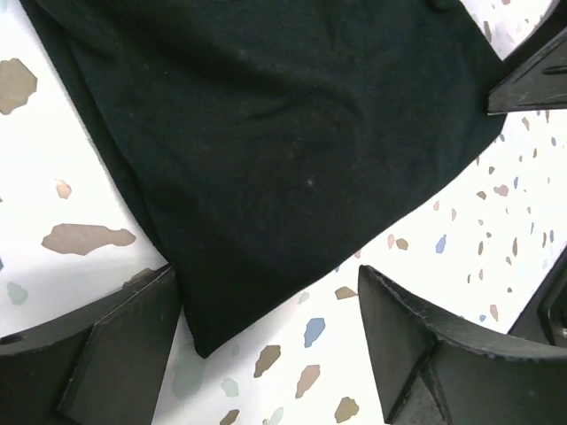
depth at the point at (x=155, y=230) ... 14.2 centimetres
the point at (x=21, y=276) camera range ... 12.1 centimetres
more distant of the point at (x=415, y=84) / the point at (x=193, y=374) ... The point at (x=415, y=84)
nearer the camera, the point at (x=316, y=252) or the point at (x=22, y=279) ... The point at (x=22, y=279)
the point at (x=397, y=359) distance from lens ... 9.7 centimetres
